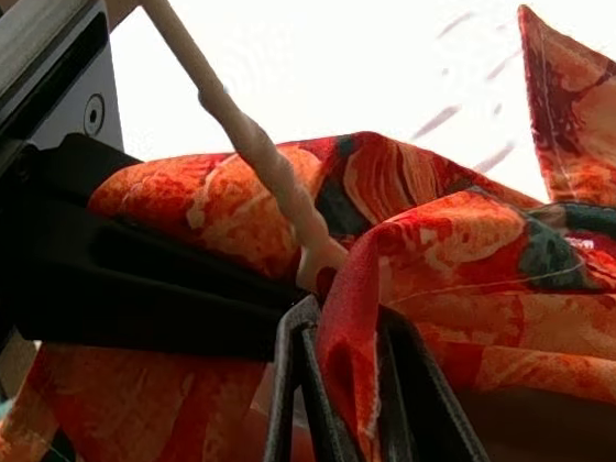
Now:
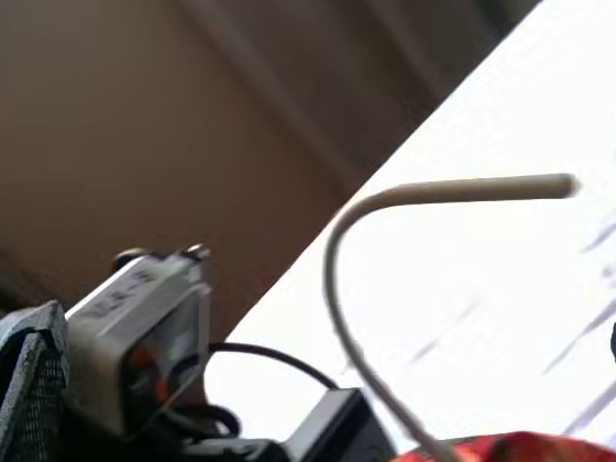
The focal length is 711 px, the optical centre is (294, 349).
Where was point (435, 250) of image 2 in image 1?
[259, 34]
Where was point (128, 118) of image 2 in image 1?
out of view
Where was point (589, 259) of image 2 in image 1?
[427, 54]
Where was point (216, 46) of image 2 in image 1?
out of view
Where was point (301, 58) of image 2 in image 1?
out of view
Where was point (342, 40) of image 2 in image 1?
out of view
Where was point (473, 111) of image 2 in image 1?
out of view
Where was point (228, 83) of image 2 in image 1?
out of view
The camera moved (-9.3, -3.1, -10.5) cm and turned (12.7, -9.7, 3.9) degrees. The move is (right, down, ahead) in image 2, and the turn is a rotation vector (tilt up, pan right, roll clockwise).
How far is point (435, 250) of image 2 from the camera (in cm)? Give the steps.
In image 1: (259, 34)
Lens distortion: small
Corrected for the turn = (259, 34) rotated by (-12.7, 9.7, -3.9) degrees = (364, 207)
Parallax in x = 364 - 435 = -71 px
Pixels from centre = 364 - 294 = 70 px
Depth = (focal length * move right - pixels from centre * move ahead) / parallax = (711 * (-9.3) - 70 * (-10.5)) / (-71) = (-6612.3 - (-735)) / (-71) = -5877.3 / (-71) = 82.8 cm
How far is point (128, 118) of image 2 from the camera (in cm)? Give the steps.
In image 1: out of view, so can't triangulate
Depth: about 151.7 cm
